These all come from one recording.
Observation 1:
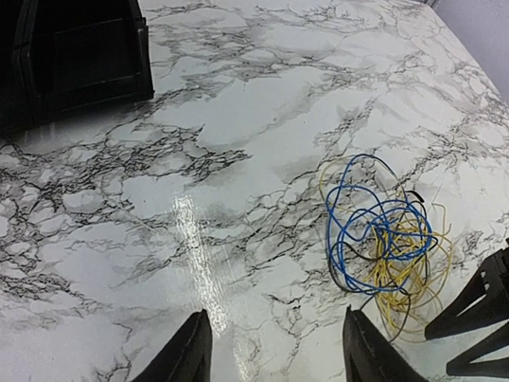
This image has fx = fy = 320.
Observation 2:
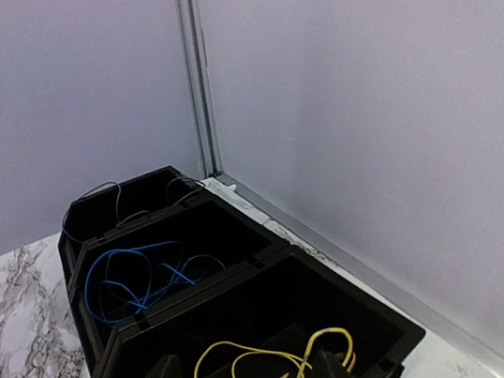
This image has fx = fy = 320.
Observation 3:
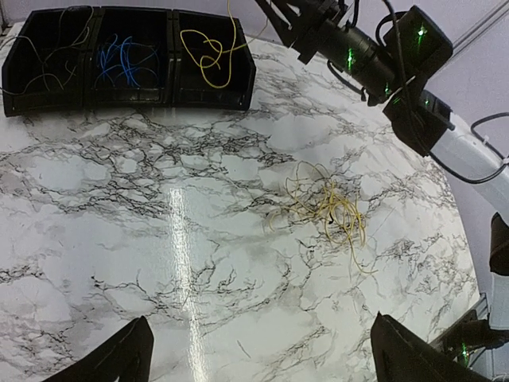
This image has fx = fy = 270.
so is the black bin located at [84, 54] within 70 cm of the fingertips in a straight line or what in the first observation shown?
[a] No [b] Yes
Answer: b
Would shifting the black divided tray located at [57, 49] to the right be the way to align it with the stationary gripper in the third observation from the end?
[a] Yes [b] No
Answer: a
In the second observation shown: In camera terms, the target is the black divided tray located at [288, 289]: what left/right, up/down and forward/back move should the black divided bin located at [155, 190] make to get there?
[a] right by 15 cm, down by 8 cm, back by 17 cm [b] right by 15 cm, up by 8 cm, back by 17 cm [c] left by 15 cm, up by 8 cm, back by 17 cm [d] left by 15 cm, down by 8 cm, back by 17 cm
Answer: a
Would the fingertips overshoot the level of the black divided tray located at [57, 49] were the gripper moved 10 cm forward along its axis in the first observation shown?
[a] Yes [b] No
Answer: b
